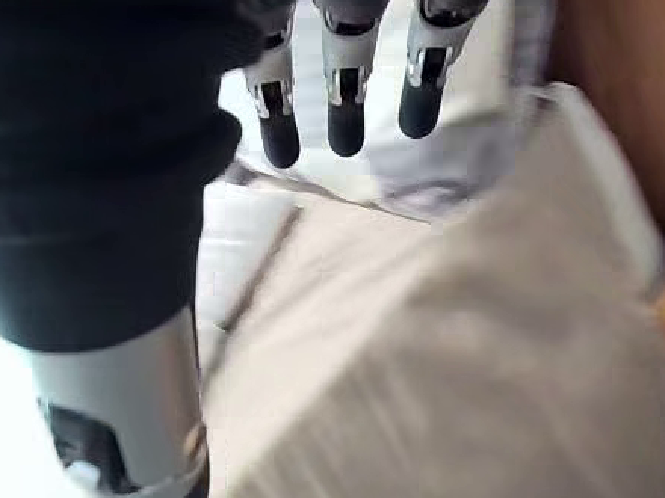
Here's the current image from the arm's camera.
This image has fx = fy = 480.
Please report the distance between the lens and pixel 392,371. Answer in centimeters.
34.7 cm

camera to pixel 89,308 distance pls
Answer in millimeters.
66 mm

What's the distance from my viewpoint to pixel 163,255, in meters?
0.068 m

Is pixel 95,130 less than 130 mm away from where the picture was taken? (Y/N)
Y

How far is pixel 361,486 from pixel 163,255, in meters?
0.306 m

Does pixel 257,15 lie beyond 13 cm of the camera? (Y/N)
N

